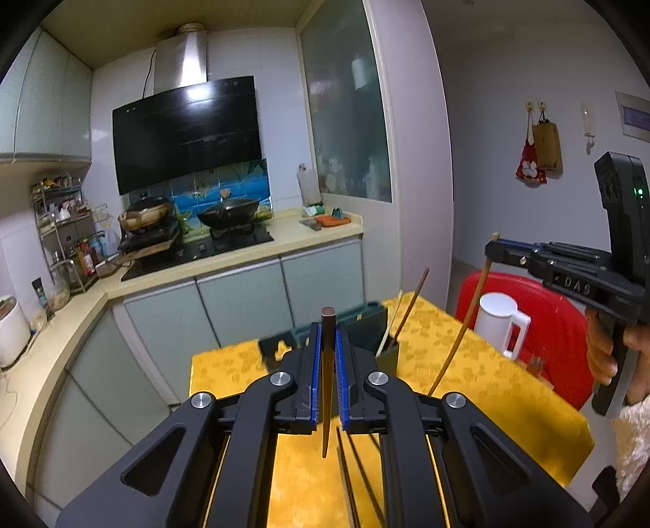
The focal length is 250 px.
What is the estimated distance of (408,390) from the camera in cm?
7.1

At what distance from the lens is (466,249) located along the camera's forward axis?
7.022 feet

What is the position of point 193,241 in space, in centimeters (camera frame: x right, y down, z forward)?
(-69.2, -15.1, 118.9)

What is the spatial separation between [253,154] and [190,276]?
74.2 centimetres

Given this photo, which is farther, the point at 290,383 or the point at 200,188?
the point at 200,188

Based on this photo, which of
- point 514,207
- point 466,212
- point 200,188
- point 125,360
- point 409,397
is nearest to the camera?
point 409,397

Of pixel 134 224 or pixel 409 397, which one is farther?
pixel 134 224

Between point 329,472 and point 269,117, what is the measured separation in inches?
63.33

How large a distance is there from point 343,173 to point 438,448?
125.6 cm

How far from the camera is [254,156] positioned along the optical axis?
1221mm

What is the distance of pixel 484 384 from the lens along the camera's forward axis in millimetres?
376

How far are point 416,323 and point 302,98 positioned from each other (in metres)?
1.45

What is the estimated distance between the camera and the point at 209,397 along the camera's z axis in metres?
0.07

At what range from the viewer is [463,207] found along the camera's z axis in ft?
6.66

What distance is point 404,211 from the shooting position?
85.6 centimetres

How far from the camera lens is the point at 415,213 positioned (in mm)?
879

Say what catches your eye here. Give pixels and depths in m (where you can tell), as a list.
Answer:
- dark brown chopstick (327, 390)
- white mug (501, 325): 0.595 m
- dark green utensil holder (378, 329): 0.404 m
- red plastic stool (548, 325)
- yellow table (467, 365): 0.433 m

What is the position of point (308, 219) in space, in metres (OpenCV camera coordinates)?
(-0.090, -0.280, 1.368)
